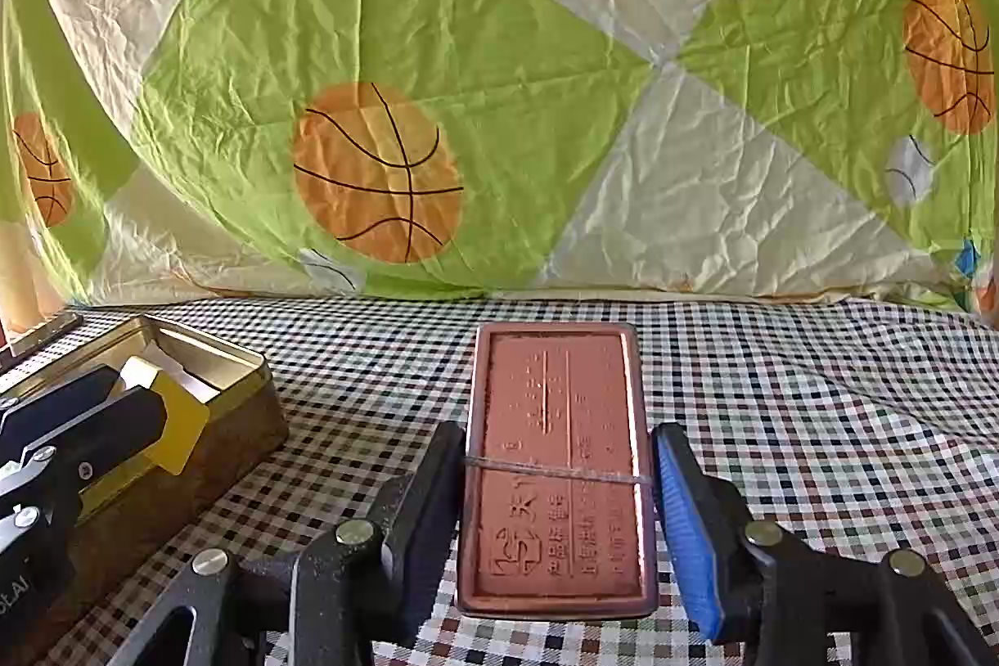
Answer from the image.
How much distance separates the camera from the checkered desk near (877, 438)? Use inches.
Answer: 10.0
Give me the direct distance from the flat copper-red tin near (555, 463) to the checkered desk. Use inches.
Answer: 9.9
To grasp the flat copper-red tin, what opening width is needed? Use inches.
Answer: 1.6
